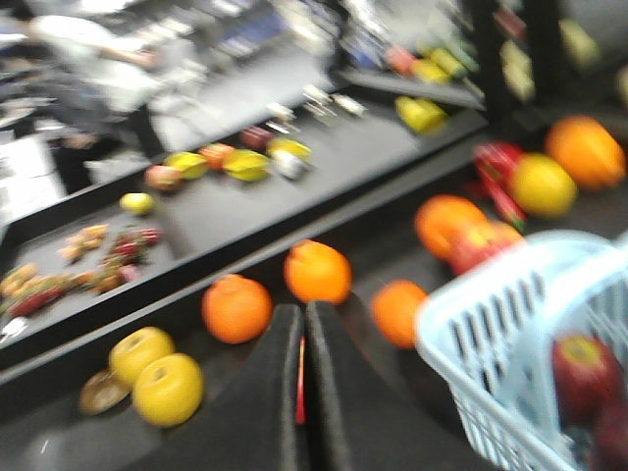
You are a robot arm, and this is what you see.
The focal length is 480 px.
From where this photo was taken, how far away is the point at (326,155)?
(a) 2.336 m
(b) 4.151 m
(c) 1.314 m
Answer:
(c)
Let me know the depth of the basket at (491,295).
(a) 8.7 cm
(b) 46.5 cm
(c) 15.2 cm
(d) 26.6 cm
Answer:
(b)
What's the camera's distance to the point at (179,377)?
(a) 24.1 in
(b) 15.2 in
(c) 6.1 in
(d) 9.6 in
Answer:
(a)
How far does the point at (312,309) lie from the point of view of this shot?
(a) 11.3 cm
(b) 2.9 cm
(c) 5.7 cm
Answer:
(a)
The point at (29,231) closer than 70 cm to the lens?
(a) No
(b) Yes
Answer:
(a)
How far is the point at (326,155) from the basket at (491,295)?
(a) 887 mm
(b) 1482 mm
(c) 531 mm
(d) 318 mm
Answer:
(a)
